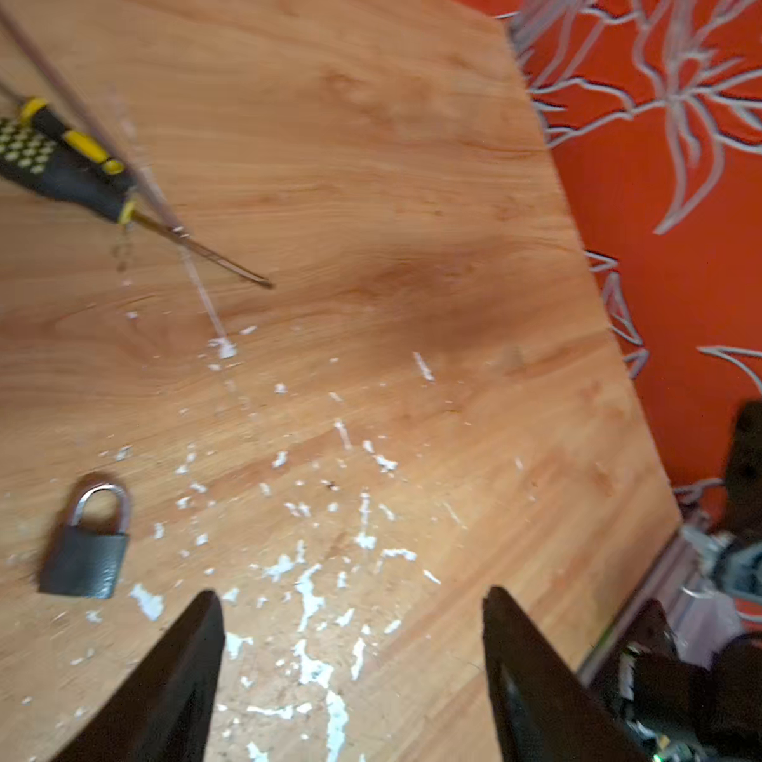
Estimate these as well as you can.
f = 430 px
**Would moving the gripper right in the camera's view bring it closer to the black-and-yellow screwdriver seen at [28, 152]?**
no

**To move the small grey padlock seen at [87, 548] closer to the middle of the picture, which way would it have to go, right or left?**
right

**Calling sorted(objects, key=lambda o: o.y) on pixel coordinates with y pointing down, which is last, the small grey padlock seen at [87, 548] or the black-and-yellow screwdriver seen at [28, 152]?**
the small grey padlock

